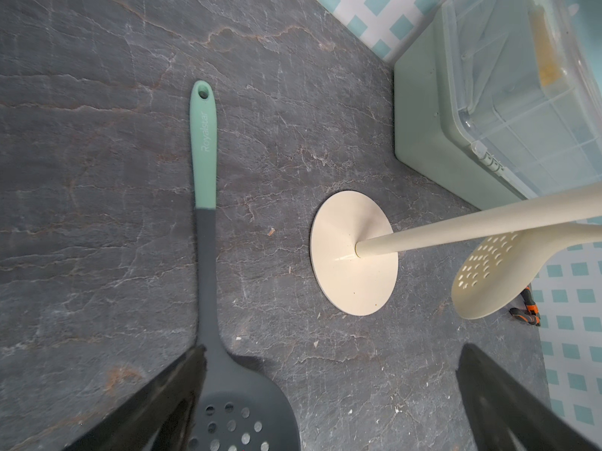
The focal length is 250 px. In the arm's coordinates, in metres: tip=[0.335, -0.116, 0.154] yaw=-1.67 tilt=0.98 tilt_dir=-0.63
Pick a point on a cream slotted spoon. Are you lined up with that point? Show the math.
Cream slotted spoon: at (502, 265)
Spot straight below the gripper: (225, 336)
Gap right in the picture ≈ 0.153 m
Gap up in the picture ≈ 0.046 m
Picture right, in the arm's axes = (cos(yaw), sin(yaw)) = (cos(-1.67), sin(-1.67)) = (-0.099, -0.995)
Picture up, in the arm's axes = (-sin(yaw), cos(yaw)) = (0.995, -0.099)
Move = gap right × picture right + gap up × picture up = 0.153 × (-0.099, -0.995) + 0.046 × (0.995, -0.099) = (0.031, -0.157) m
New position = tip + move = (0.335, -0.116) + (0.031, -0.157) = (0.366, -0.273) m
Length of the move = √(0.031² + (-0.157)²) = 0.160 m
Lined up (within 0.02 m)? 0.160 ≥ 0.02, so no
